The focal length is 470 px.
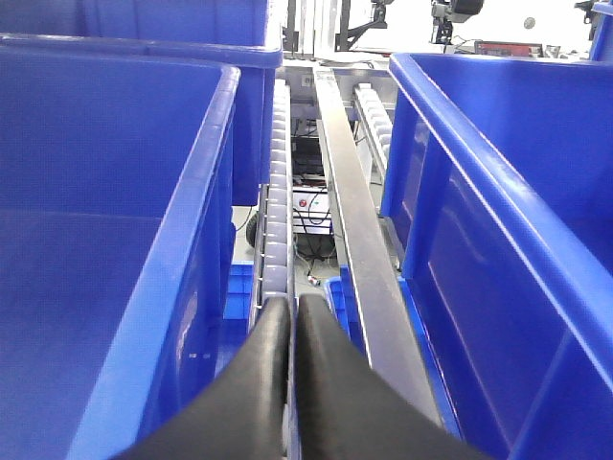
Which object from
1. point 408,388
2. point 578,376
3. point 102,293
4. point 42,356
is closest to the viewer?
point 578,376

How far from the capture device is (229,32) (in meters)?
0.848

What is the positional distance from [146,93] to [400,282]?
274 millimetres

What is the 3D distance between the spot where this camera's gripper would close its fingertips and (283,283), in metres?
0.302

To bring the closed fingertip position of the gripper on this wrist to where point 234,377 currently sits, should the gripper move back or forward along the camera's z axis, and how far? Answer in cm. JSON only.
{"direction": "back", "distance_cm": 4.1}

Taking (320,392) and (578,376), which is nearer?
(320,392)

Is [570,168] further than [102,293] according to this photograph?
Yes

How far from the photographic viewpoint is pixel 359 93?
3.008 ft

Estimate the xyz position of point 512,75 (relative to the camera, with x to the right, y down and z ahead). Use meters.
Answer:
(0.197, -0.123, 0.432)

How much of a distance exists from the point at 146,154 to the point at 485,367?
0.325 metres

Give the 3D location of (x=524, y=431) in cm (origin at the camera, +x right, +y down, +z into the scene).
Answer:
(10.0, 9.8, 20.9)

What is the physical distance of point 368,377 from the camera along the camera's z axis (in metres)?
0.080

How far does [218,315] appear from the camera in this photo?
34.7 cm

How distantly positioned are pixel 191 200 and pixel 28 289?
9.58 inches

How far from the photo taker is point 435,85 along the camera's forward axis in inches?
13.84

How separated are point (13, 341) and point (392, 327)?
10.48 inches

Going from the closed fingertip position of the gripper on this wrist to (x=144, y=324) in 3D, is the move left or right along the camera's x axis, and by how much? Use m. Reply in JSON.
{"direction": "left", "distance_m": 0.048}

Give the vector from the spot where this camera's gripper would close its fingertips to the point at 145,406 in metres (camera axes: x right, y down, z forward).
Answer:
(-0.040, 0.022, 0.004)

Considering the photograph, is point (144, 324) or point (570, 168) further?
point (570, 168)

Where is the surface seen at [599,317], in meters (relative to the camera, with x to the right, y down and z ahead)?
(0.096, 0.034, 0.151)

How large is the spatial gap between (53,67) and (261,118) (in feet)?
0.608

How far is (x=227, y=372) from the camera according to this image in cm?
7.9

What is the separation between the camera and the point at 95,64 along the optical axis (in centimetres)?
38.9

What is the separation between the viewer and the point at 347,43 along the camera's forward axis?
2170 mm

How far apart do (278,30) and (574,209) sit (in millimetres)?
377

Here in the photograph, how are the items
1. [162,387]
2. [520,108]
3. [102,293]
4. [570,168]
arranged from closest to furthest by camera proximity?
1. [162,387]
2. [102,293]
3. [520,108]
4. [570,168]

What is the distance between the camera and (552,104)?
17.58 inches
